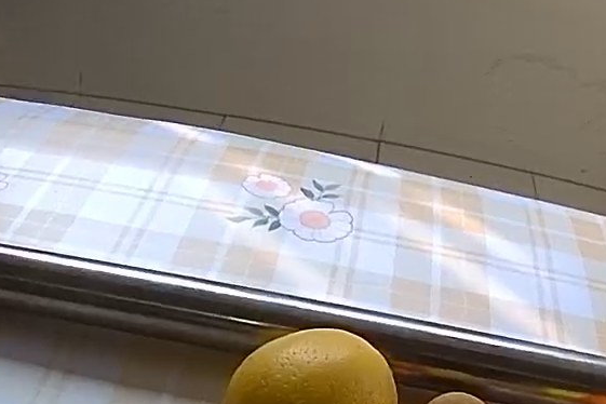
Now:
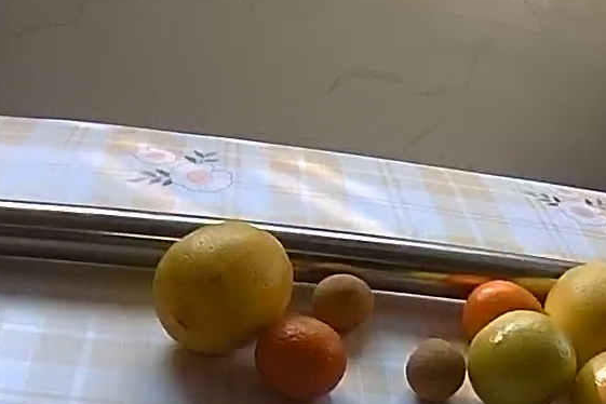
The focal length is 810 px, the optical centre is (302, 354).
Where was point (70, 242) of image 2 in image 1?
[141, 316]
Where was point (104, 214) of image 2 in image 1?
[185, 286]
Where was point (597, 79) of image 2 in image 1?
out of view
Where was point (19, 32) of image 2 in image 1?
out of view
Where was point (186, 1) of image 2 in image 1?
out of view
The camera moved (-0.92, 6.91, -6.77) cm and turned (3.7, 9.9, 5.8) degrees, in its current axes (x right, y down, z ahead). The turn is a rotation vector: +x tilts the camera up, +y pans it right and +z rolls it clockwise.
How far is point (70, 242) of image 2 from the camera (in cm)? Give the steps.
Same point in image 1: (141, 316)
Lens distortion: too large to triangulate
Depth by eye ~ 38.1 cm
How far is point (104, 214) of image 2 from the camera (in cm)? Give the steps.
Same point in image 1: (185, 286)
Lens distortion: too large to triangulate
Depth by eye ~ 38.2 cm
